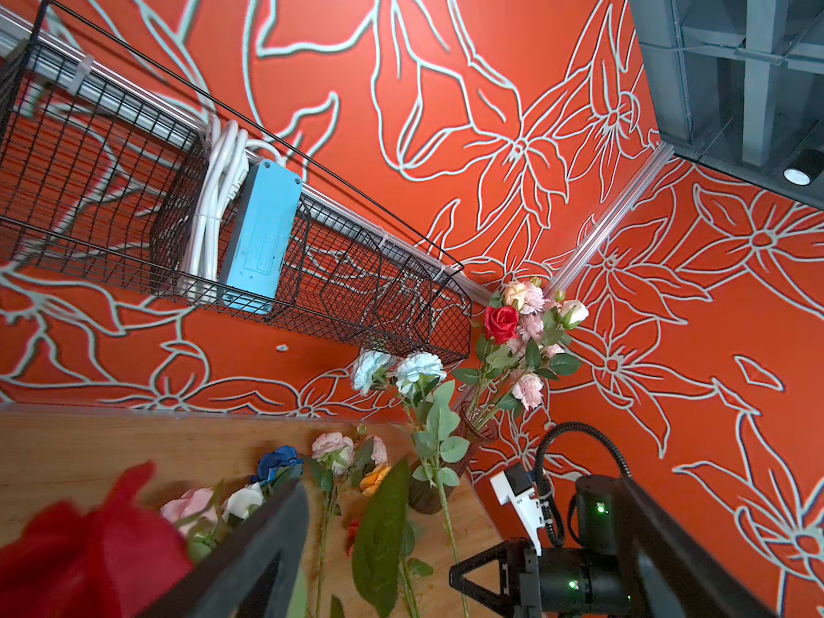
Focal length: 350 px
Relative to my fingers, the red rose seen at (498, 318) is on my right.
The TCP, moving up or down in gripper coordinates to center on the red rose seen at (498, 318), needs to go 177 mm down.
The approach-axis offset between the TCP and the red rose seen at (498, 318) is 399 mm.
